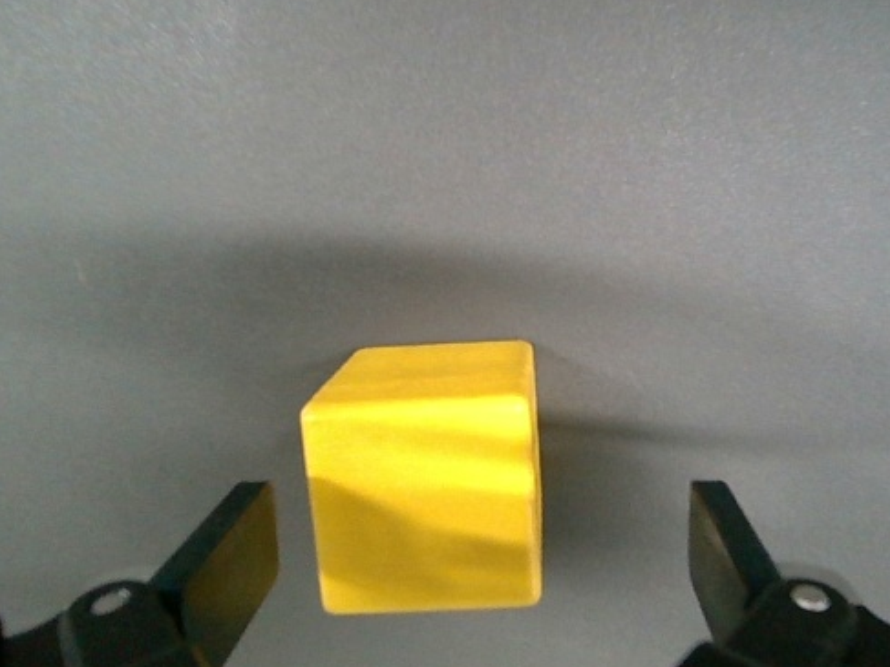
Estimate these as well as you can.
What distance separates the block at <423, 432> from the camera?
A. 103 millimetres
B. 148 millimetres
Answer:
B
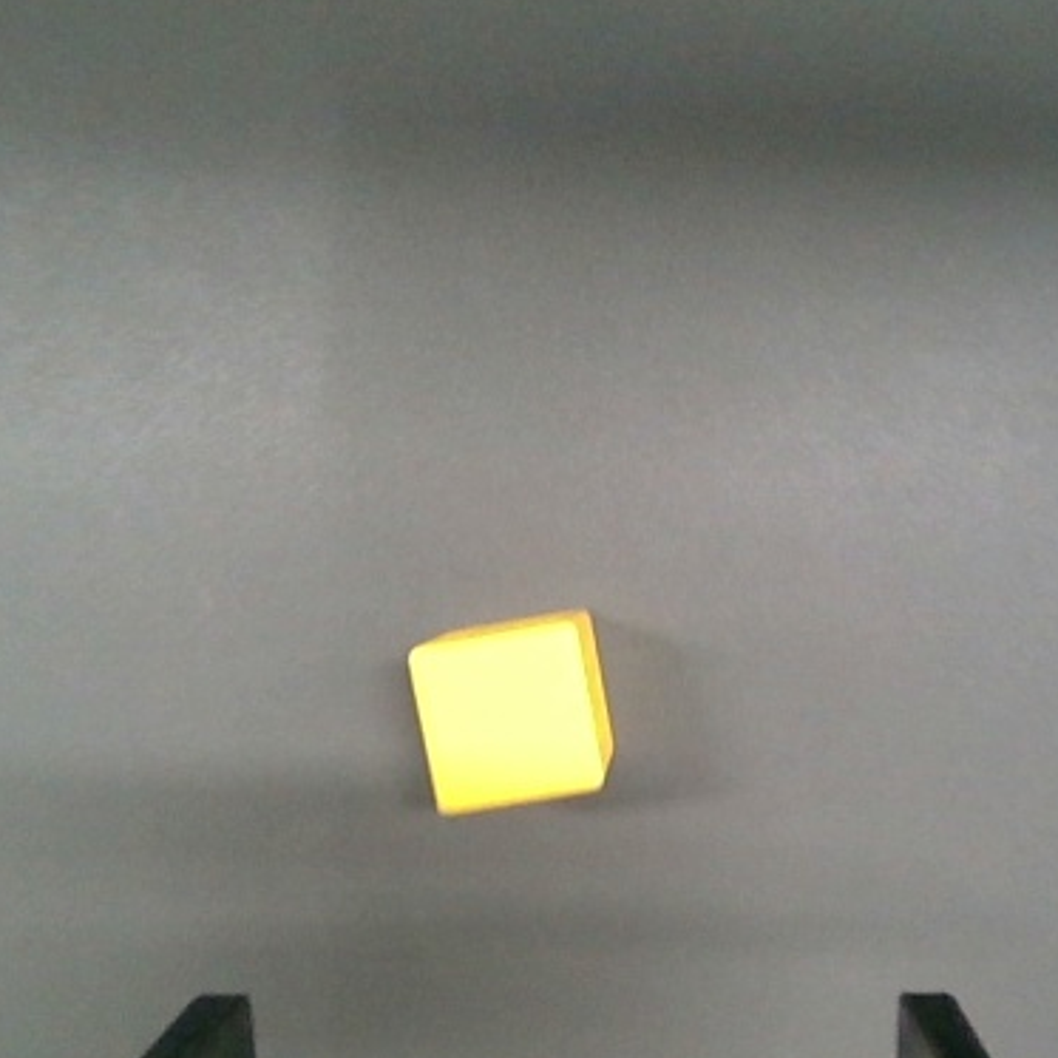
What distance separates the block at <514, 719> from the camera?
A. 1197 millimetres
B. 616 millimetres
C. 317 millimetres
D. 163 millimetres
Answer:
C
